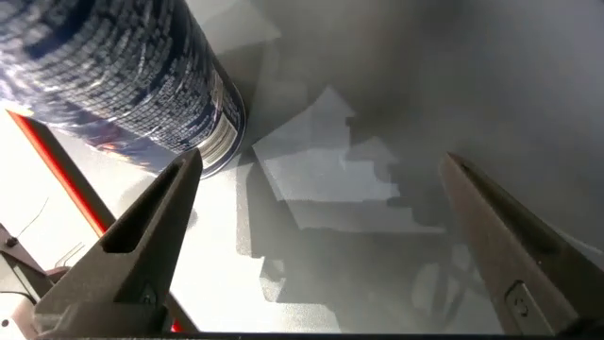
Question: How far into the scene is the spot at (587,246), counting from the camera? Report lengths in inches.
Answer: 7 in.

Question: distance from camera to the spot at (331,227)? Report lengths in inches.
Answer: 7 in.

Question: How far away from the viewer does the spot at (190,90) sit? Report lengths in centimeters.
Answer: 10 cm.

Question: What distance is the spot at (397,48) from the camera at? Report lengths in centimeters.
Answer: 19 cm.

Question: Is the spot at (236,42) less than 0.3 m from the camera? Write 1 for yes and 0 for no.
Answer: 1

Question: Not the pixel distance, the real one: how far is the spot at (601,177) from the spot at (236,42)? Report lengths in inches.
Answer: 9 in.

